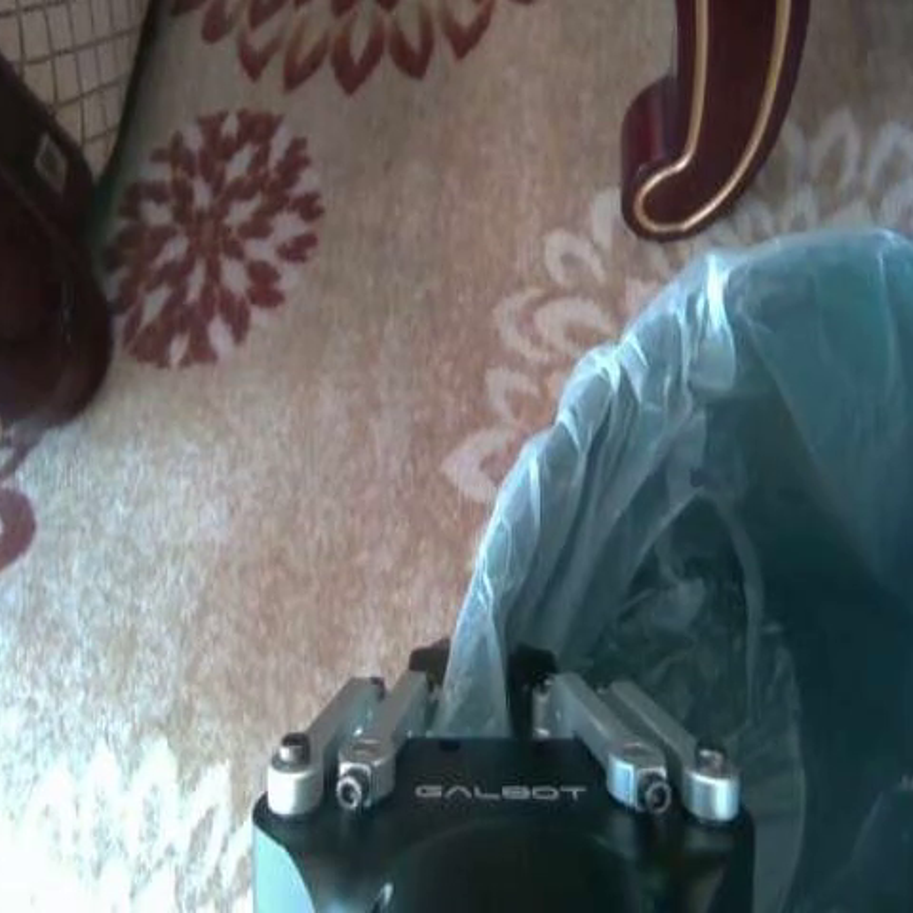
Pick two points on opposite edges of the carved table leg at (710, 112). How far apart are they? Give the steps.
Real size ≈ 8.3 cm
Endpoints: (650, 85), (775, 141)
Size in the image = √((775 − 650)² + (141 − 85)²) = 137 px
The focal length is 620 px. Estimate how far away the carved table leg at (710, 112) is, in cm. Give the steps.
Distance from the camera = focal length × real size / size in the image = 620 × 8.3 / 137 = 37.6 cm
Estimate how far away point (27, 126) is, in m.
0.465
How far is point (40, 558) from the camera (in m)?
0.457
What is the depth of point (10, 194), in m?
0.442
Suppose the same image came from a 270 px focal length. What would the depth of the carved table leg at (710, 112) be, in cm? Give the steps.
Distance from the camera = focal length × real size / size in the image = 270 × 8.3 / 137 = 16.4 cm
